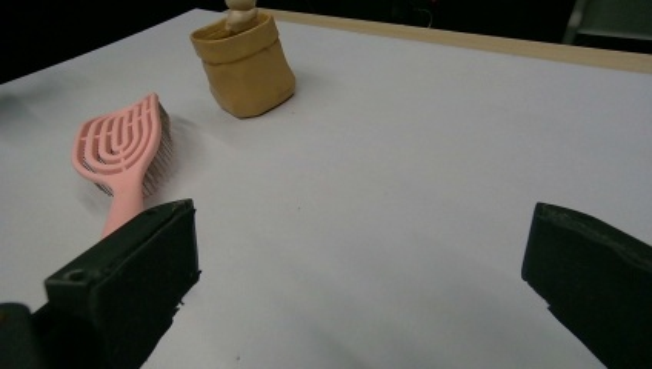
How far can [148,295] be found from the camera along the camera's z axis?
6.8 centimetres

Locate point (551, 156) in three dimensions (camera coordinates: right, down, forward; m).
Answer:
(0.154, -0.019, 0.226)

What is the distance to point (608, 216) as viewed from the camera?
18.6cm

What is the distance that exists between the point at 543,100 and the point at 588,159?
7.8 centimetres

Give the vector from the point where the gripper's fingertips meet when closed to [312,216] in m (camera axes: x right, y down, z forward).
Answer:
(-0.017, 0.015, 0.112)

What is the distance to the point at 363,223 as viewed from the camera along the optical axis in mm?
213

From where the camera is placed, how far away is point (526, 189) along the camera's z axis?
0.687 ft

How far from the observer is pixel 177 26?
0.60m

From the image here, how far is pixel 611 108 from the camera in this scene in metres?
0.25

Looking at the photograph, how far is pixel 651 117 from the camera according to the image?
0.783 feet

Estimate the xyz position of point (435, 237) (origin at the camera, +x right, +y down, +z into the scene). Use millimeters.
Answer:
(65, 31, 196)

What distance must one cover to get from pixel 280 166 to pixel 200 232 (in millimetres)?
79

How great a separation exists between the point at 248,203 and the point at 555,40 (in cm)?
159.4

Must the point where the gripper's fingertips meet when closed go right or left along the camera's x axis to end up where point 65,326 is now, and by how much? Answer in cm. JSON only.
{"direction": "left", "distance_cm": 5.3}

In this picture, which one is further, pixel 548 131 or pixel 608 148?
pixel 548 131

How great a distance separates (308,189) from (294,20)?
38.8cm

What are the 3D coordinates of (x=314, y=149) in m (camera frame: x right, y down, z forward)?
(-0.009, -0.028, 0.277)

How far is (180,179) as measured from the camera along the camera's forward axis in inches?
10.89

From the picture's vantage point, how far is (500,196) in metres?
0.21

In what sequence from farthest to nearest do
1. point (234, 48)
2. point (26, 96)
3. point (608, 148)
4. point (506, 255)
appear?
point (26, 96), point (234, 48), point (608, 148), point (506, 255)

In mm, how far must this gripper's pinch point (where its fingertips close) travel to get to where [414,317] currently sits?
87

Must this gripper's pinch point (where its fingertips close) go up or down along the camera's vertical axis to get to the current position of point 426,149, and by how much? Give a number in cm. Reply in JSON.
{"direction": "up", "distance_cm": 3.3}

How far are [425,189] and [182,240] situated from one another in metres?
0.18

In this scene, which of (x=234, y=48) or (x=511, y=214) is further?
(x=234, y=48)

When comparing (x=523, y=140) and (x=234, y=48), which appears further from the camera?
(x=234, y=48)

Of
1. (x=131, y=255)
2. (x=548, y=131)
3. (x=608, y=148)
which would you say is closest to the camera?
(x=131, y=255)

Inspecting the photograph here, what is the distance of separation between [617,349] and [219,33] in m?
0.35
